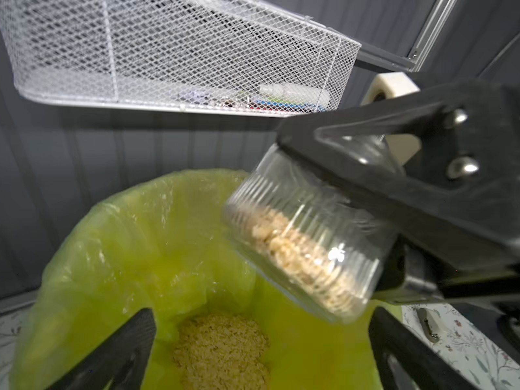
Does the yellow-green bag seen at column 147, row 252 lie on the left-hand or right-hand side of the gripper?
Compared with the jaws, the yellow-green bag seen at column 147, row 252 is off to the left.
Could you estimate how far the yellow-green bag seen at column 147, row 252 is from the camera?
Judging by eye, the yellow-green bag seen at column 147, row 252 is 23.5 centimeters from the camera.
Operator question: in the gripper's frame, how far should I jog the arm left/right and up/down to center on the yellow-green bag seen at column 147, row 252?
The alignment correction needed for the yellow-green bag seen at column 147, row 252 in the gripper's own frame is 12.2 centimeters left and 7.0 centimeters down.
